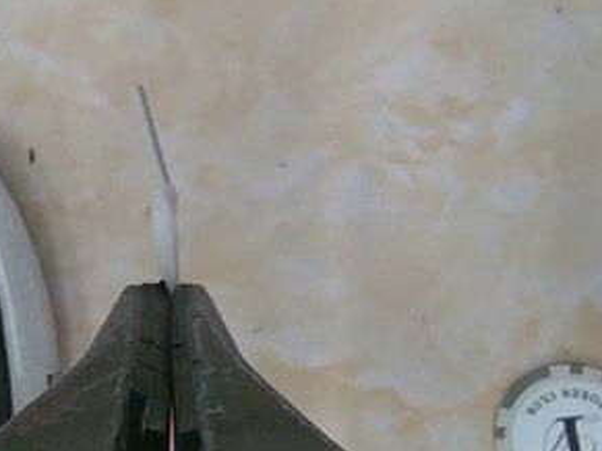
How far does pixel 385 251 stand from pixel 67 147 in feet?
0.364

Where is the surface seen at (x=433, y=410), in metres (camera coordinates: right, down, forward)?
(0.036, 0.052, 0.260)

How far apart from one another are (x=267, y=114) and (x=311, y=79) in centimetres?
1.7

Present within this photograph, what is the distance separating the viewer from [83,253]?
0.941ft

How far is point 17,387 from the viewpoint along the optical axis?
0.260 meters

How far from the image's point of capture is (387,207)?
27.1cm

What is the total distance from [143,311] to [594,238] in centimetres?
16.7

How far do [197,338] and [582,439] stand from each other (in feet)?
0.541

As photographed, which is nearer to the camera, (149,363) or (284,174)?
(149,363)

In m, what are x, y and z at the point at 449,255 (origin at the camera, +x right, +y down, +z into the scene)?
(0.042, 0.008, 0.265)

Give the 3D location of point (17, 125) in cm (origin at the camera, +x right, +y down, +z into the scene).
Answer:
(-9.8, -3.5, 29.9)

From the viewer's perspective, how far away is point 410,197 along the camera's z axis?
27.0 cm

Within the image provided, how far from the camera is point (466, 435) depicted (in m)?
0.257

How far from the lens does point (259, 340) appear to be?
27.2 centimetres

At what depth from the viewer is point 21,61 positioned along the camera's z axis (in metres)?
0.302

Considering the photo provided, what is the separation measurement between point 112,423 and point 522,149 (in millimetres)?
200

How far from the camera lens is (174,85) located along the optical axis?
0.290 metres

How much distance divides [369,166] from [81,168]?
0.311ft

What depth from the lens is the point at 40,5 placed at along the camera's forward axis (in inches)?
11.97
